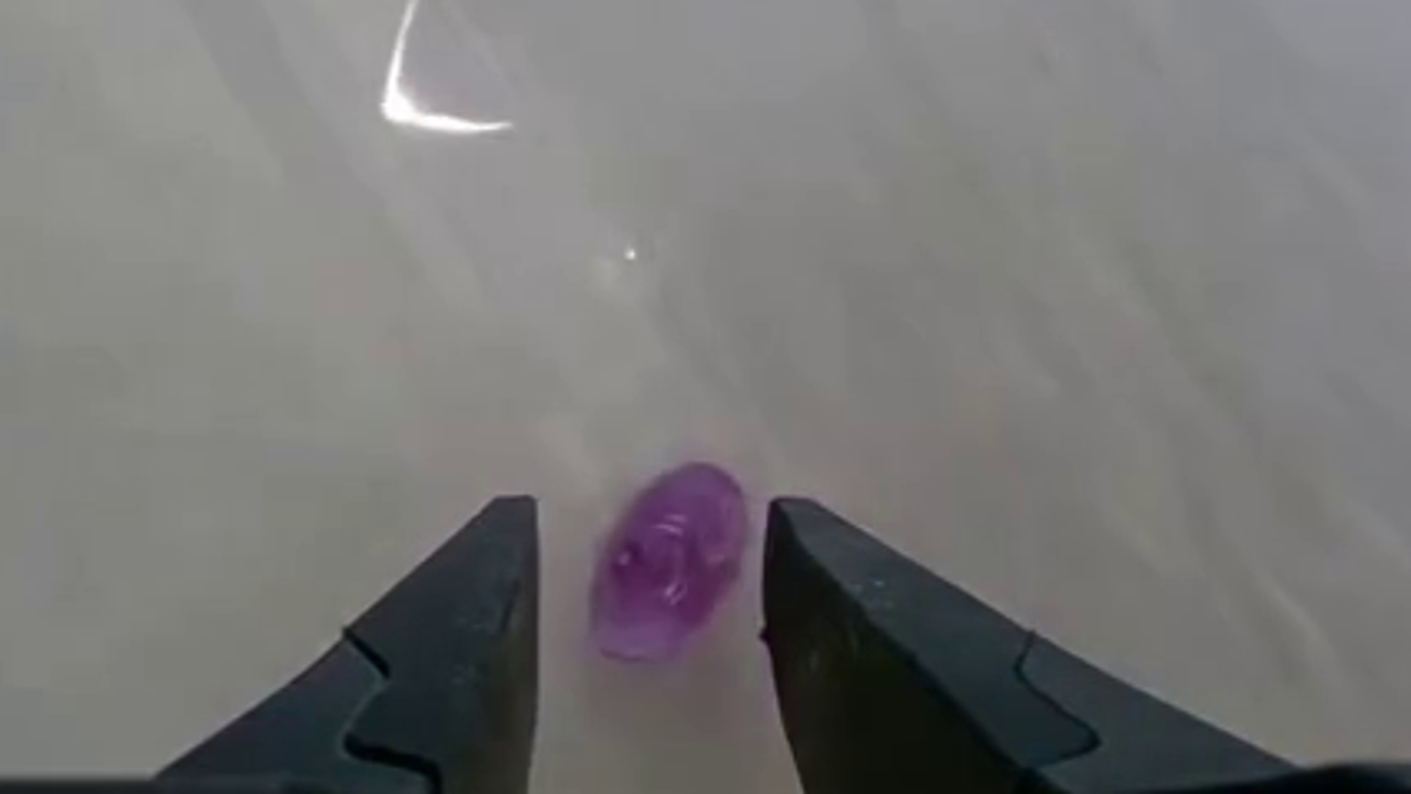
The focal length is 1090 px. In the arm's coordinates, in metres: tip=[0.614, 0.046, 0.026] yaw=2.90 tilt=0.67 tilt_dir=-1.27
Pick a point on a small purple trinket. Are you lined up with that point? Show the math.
Small purple trinket: pixel (672, 549)
Where the gripper would land, going straight down: (719, 568)
Error right in the picture ≈ -0.006 m
Error up in the picture ≈ 0.003 m
Picture right, in the arm's axes = (cos(yaw), sin(yaw)) = (cos(2.90), sin(2.90)) = (-0.971, 0.239)
Picture up, in the arm's axes = (-sin(yaw), cos(yaw)) = (-0.239, -0.971)
Move = error right × picture right + error up × picture up = -0.006 × (-0.971, 0.239) + 0.003 × (-0.239, -0.971) = (0.005, -0.004) m
New position = tip + move = (0.614, 0.046) + (0.005, -0.004) = (0.619, 0.042) m
Length of the move = √(0.005² + (-0.004)²) = 0.006 m
Lined up (within 0.02 m)? 0.006 < 0.02, so yes
